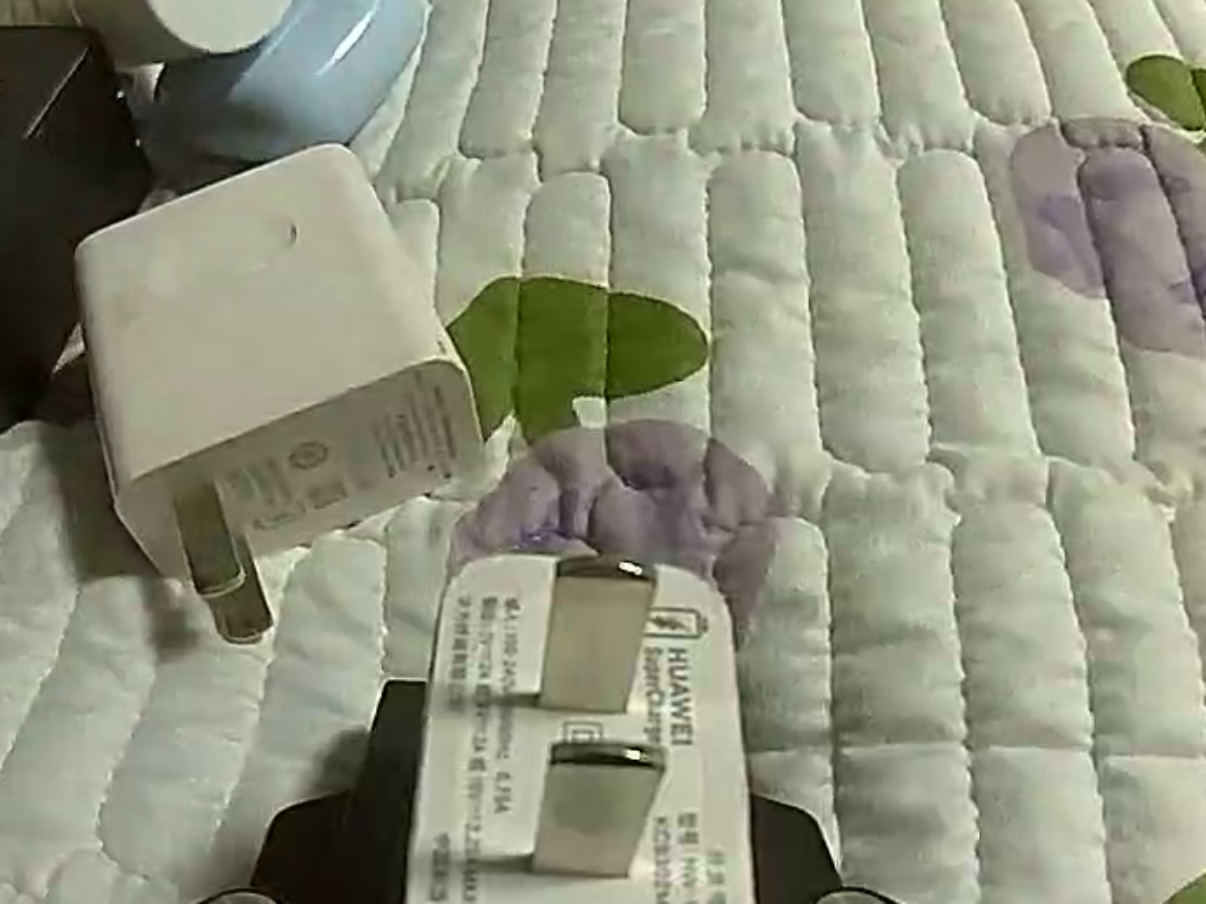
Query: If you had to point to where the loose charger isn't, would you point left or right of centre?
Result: right
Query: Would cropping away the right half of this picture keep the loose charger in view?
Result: yes
